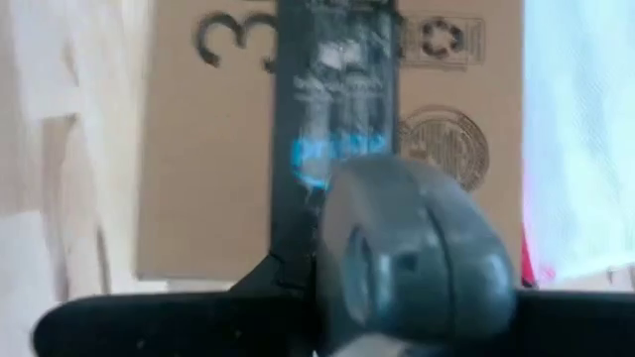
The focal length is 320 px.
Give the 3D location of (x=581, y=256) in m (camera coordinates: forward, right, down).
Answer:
(0.275, 0.229, 0.069)

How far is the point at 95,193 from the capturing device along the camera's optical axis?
10.29 inches

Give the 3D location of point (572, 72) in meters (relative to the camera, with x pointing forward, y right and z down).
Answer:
(0.278, 0.224, -0.090)

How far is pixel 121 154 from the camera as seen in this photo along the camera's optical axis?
0.26 meters

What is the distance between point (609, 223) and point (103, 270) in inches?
16.82

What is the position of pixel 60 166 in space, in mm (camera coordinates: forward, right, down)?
(261, -209, -8)

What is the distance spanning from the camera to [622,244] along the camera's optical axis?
27.6 cm

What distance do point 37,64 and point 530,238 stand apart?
1.433ft

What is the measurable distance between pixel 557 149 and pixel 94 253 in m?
0.40

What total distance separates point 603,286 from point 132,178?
40.9 centimetres

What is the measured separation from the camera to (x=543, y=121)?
0.902 ft

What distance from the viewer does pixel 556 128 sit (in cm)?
27.5

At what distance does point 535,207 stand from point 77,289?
383 mm

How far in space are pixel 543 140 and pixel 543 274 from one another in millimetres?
114

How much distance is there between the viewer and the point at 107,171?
0.26m

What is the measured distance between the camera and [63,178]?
10.27 inches

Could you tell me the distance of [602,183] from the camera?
0.27 meters

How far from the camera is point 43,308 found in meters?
0.26
